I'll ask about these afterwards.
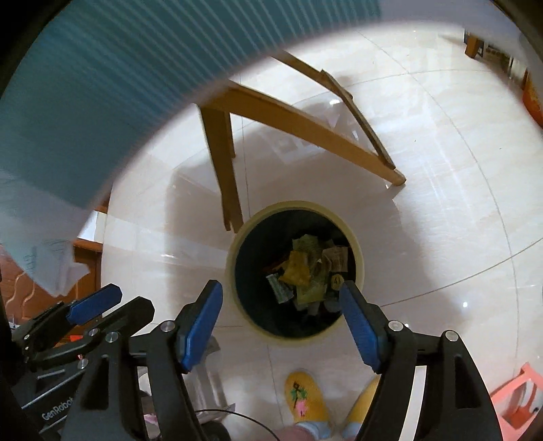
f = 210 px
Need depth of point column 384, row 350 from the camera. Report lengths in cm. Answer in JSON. {"value_cm": 6.1}
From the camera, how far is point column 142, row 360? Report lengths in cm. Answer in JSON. {"value_cm": 5.6}
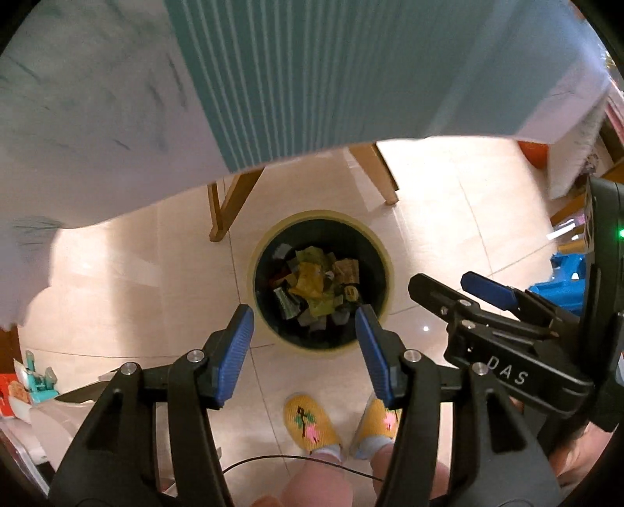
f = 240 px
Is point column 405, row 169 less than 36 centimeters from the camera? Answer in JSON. {"value": false}
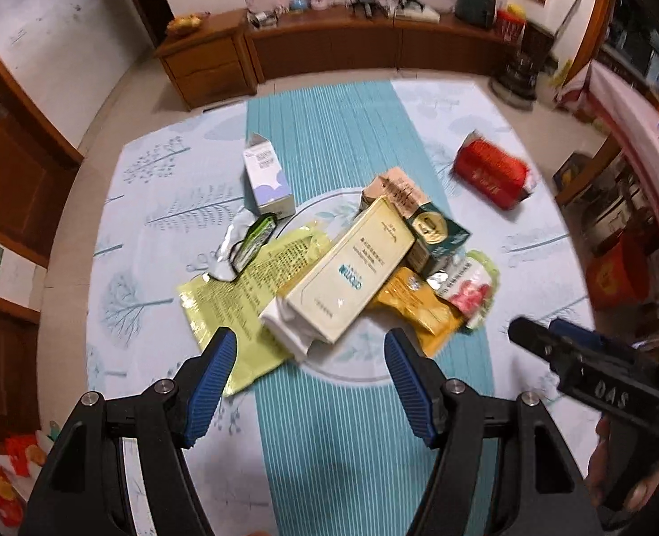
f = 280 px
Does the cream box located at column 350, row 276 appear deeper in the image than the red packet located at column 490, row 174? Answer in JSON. {"value": false}
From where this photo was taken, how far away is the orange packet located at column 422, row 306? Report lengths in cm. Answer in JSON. {"value_cm": 23.8}
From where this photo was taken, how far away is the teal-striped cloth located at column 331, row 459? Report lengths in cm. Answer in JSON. {"value_cm": 21.3}
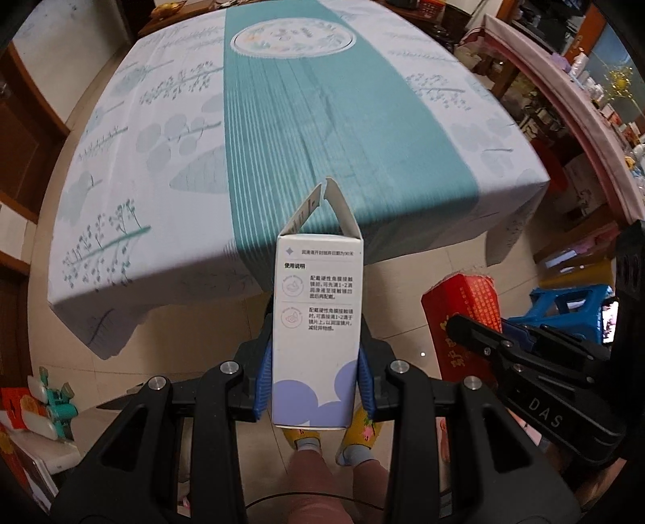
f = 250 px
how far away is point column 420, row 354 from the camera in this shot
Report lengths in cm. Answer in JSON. {"value_cm": 79.3}
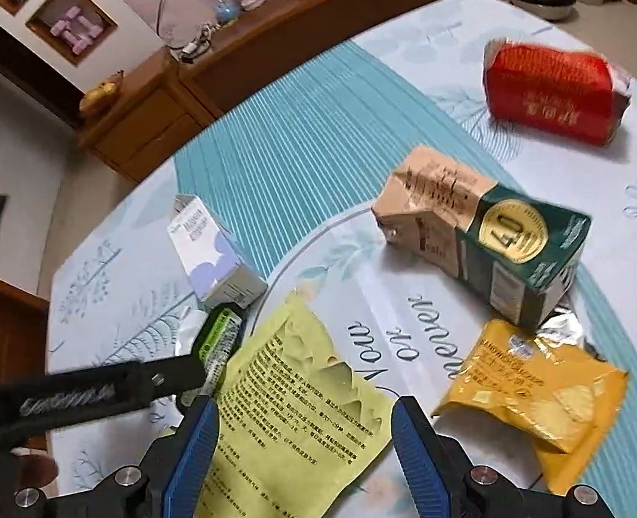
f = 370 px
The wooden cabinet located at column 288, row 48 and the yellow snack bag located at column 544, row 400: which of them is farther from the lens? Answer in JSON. {"value": "wooden cabinet"}
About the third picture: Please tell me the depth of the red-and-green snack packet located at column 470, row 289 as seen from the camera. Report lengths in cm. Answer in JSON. {"value_cm": 23.4}
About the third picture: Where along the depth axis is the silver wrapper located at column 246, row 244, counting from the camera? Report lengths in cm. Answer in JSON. {"value_cm": 25.7}
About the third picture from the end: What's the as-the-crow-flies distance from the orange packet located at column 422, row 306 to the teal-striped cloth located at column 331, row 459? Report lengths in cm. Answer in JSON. {"value_cm": 16.6}
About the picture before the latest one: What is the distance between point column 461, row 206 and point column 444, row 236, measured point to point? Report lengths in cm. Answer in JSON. {"value_cm": 5.9}
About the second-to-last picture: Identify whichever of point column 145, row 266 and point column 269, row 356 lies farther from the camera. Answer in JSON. {"value": "point column 145, row 266"}
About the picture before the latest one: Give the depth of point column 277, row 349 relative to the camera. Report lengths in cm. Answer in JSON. {"value_cm": 9.9}
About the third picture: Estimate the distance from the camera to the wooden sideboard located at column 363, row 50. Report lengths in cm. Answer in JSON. {"value_cm": 124.5}
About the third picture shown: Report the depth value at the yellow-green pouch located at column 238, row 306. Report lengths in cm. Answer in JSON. {"value_cm": 25.4}
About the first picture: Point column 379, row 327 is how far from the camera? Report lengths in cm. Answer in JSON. {"value_cm": 7.1}
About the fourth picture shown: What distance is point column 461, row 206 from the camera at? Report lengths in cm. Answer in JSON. {"value_cm": 22.2}
